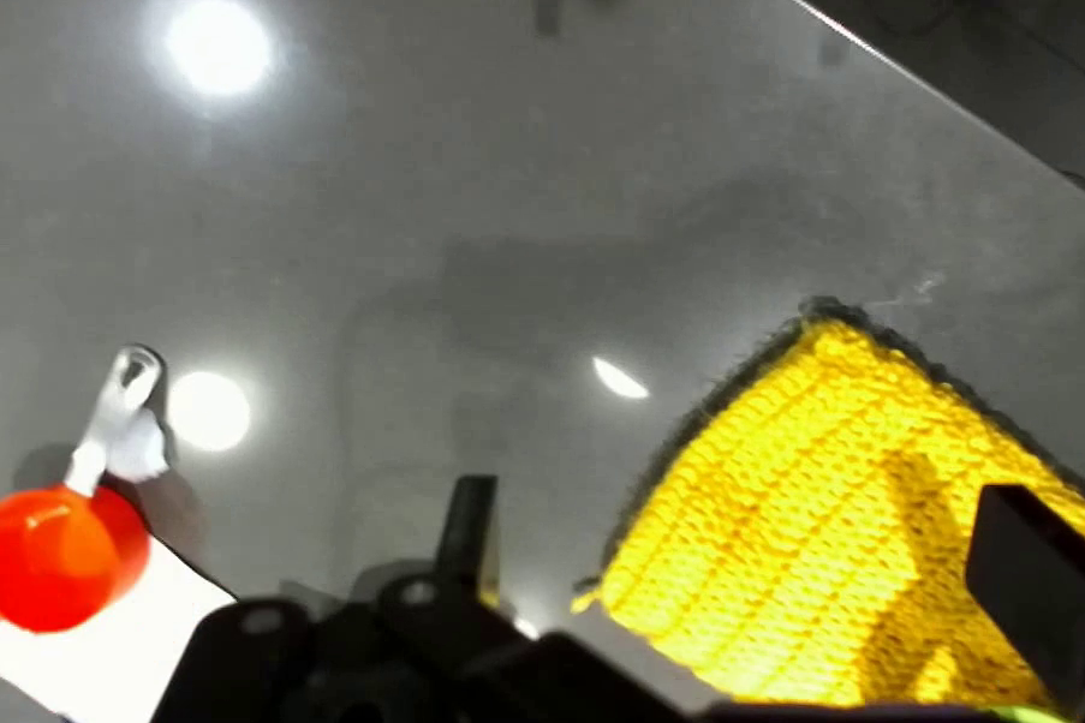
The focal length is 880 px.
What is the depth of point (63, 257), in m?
0.42
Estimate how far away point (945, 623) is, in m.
0.37
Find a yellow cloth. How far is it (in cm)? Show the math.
Pixel: (782, 578)
Edge pixels: (696, 436), (1044, 702)
Size in pixels = √((1044 − 696)² + (702 − 436)²) = 438 px
Actual size ≈ 18.3 cm
Depth = focal length × actual size ÷ size in pixels = 880 × 18.3 ÷ 438 = 36.8 cm
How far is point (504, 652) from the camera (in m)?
0.10
